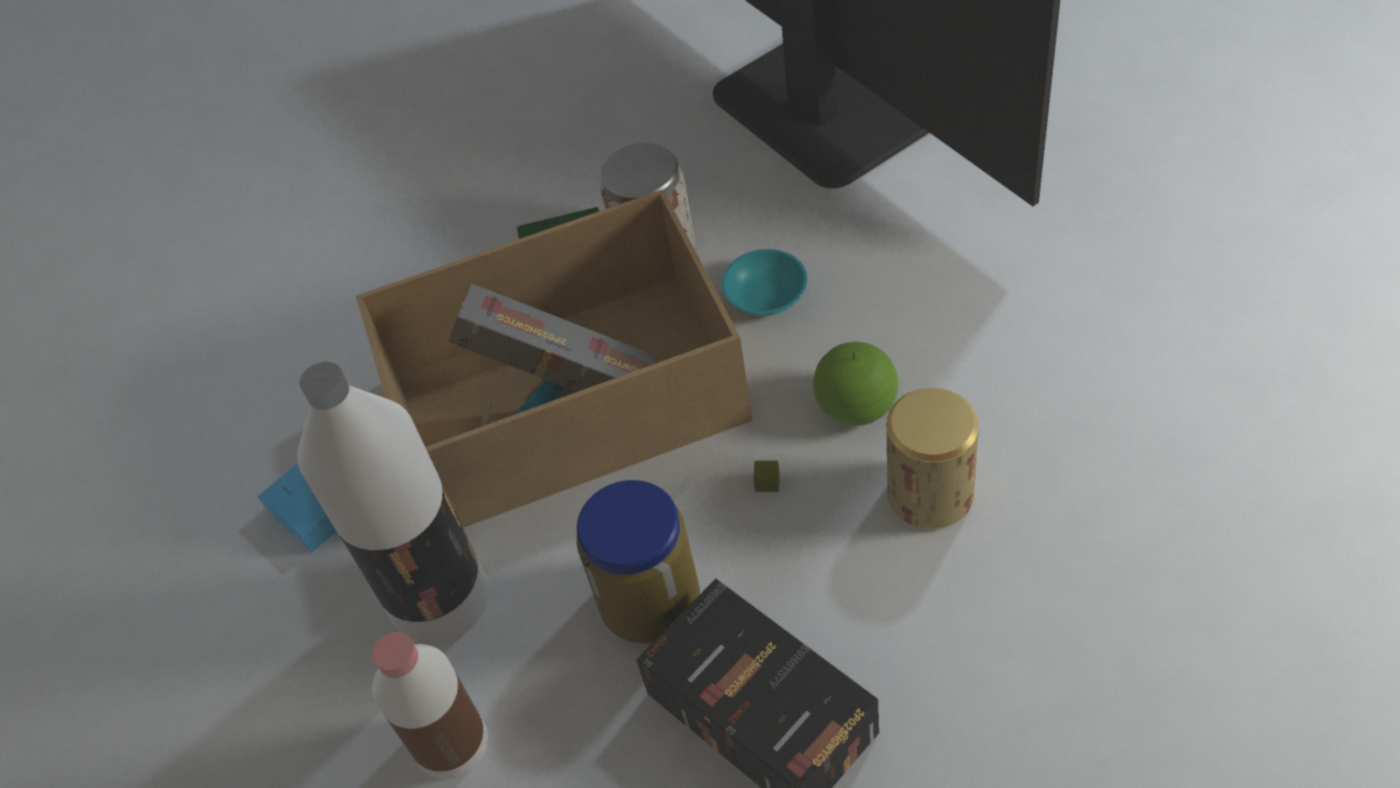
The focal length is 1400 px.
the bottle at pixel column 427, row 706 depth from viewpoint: 1.020 m
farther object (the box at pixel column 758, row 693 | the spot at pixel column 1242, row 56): The spot at pixel column 1242, row 56
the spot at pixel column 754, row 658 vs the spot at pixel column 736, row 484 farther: The spot at pixel column 736, row 484
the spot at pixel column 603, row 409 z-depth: 1.199 m
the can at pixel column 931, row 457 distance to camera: 1.111 m
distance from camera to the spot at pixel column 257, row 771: 1.132 m
